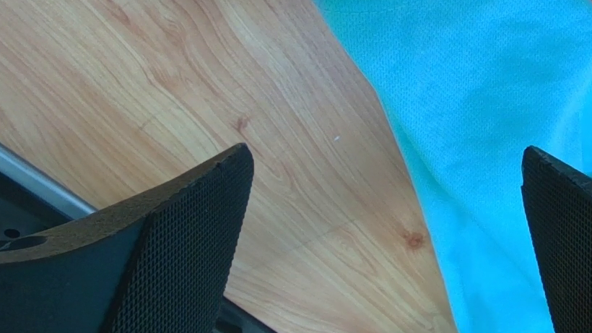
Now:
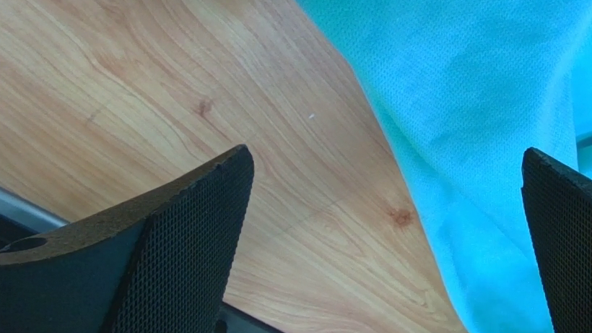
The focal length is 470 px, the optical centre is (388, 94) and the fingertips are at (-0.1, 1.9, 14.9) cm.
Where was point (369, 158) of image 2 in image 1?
[387, 181]
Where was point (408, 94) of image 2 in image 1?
[427, 121]
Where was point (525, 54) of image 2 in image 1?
[538, 91]
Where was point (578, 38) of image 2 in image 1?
[589, 80]
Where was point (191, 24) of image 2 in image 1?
[237, 49]
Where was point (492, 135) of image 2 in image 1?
[503, 165]
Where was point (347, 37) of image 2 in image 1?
[375, 65]
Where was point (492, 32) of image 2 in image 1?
[508, 69]
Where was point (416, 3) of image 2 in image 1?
[440, 39]
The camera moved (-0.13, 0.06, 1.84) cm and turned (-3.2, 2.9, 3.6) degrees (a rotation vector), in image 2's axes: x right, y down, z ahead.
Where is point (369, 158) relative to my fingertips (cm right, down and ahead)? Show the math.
Match in image 1: (387, 181)
Lens distortion: small
With the camera's turn undone = (387, 181) rotated by (3.2, -2.9, -3.6) degrees = (368, 155)
Shift in y = 155 − 158 = -3 px, too small to triangulate
Depth ≈ 23.9 cm
Right of the camera = (x − centre x) × depth ÷ focal length = (369 − 388) × 23.9 ÷ 470 = -1.0 cm
Down from the camera = (y − centre y) × depth ÷ focal length = (158 − 94) × 23.9 ÷ 470 = 3.3 cm
From the fingertips = (right, down, depth) − fingertips = (-1.0, 3.3, 23.9) − (-0.1, 1.9, 14.9) = (-0.9, 1.4, 9.0) cm
Between the fingers? no
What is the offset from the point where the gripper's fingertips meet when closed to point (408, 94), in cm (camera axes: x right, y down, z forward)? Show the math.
Match in image 1: (427, 121)
Lens distortion: small
With the camera's turn undone = (427, 121) rotated by (3.2, -2.9, -3.6) degrees = (404, 93)
Shift in x = 404 − 408 = -4 px, too small to triangulate
Depth ≈ 19.7 cm
Right of the camera = (x − centre x) × depth ÷ focal length = (408 − 388) × 19.7 ÷ 470 = 0.8 cm
Down from the camera = (y − centre y) × depth ÷ focal length = (94 − 94) × 19.7 ÷ 470 = 0.0 cm
From the fingertips = (right, down, depth) − fingertips = (0.8, 0.0, 19.7) − (-0.1, 1.9, 14.9) = (0.9, -1.9, 4.8) cm
Between the fingers? no
